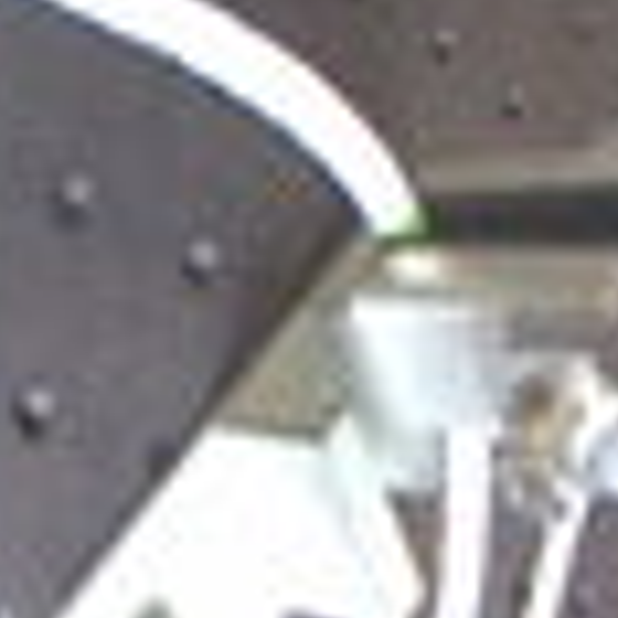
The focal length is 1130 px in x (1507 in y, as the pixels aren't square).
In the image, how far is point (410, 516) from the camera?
216mm

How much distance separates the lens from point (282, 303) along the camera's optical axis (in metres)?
0.194

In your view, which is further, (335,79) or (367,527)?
(335,79)

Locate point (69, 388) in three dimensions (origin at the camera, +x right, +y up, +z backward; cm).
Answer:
(-3.5, -0.9, -16.5)

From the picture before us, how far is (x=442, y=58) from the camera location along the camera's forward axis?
225 millimetres

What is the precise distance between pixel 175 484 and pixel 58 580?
2.2cm

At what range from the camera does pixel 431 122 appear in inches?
8.70

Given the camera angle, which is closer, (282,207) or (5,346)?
(5,346)

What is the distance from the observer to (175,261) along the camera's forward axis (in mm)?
178

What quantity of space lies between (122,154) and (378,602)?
65mm

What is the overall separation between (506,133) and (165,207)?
9.0cm

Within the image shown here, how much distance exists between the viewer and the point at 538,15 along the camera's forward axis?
0.246 meters

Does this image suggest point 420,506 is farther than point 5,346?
Yes

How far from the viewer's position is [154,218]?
0.576ft

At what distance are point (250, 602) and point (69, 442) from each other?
0.128ft

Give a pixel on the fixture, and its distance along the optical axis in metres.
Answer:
[239, 559], 0.183 metres

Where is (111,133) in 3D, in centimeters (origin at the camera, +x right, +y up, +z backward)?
(-3.0, 2.0, -17.0)

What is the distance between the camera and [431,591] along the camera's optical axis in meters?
0.220
